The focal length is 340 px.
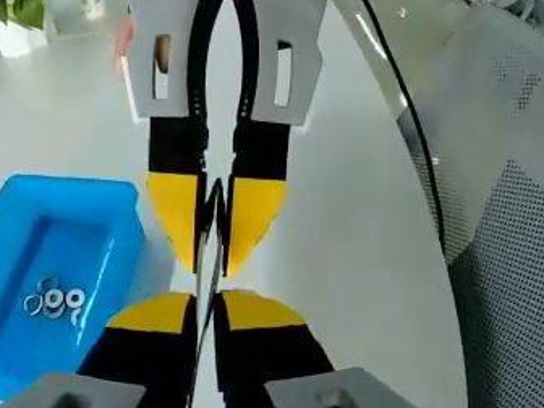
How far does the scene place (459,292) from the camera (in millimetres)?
252

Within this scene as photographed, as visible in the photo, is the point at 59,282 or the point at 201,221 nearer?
the point at 201,221

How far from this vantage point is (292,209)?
277mm

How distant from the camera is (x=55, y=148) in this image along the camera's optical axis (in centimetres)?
31.9

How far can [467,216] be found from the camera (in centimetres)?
26.7

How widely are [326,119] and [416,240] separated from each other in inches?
6.40

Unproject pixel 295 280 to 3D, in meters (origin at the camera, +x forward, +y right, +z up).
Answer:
(0.237, 0.018, -0.054)

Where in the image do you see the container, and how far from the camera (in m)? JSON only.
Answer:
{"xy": [4, 301], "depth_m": 0.199}

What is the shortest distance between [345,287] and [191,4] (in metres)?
0.200

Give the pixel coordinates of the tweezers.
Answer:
(208, 225)

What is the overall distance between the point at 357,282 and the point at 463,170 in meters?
0.150

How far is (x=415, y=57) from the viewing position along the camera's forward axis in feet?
7.091

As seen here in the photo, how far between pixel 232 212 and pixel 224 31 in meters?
0.459

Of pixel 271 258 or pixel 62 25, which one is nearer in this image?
pixel 271 258

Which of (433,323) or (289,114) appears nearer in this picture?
(289,114)

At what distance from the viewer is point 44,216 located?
0.824ft

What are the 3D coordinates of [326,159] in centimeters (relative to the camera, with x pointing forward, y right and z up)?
(31.3, 5.1, 4.0)

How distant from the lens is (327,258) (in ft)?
0.818

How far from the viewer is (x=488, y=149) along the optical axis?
257 mm
